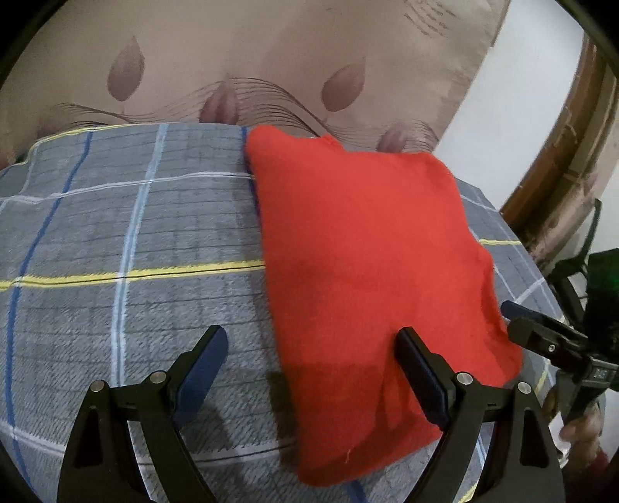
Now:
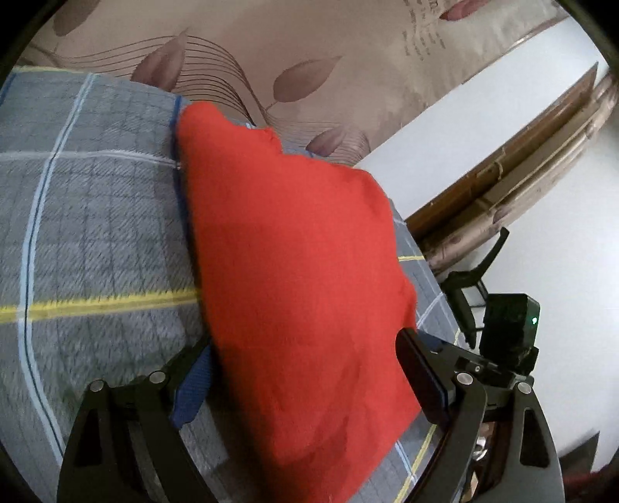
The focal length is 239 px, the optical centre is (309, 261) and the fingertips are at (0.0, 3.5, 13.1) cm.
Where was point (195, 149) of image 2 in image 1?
[260, 161]
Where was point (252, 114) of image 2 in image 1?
[314, 128]
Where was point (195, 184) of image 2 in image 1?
[262, 187]
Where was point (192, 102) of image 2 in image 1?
[254, 128]
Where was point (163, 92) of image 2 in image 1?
[229, 126]
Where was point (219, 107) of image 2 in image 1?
[279, 127]
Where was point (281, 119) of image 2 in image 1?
[342, 127]
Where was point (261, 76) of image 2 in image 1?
[307, 94]
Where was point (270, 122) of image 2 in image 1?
[333, 132]
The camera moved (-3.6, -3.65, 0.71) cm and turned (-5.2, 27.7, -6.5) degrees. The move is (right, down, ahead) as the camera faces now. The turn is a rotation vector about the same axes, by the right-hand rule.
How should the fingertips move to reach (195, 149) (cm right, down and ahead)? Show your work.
Same point in image 1: (260, 161)
Lens distortion: too large to triangulate
Depth by eye ≈ 12.9 cm
Right of the camera ≈ -7.4 cm
Down from the camera ≈ -7.2 cm
Offset = (right, down, depth) - fingertips = (-7.4, -7.2, 12.9) - (0.0, 3.5, 13.1) = (-7.4, -10.7, -0.2) cm
Is that point where the fingertips would close? no
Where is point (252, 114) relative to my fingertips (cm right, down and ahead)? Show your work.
Same point in image 1: (314, 128)
Lens distortion: too large to triangulate
Depth by eye ≈ 25.0 cm
Right of the camera ≈ -7.1 cm
Down from the camera ≈ -18.2 cm
Offset = (right, down, depth) - fingertips = (-7.1, -18.2, 25.0) - (0.0, 3.5, 13.1) = (-7.1, -21.7, 11.9) cm
Is that point where the fingertips would close? no
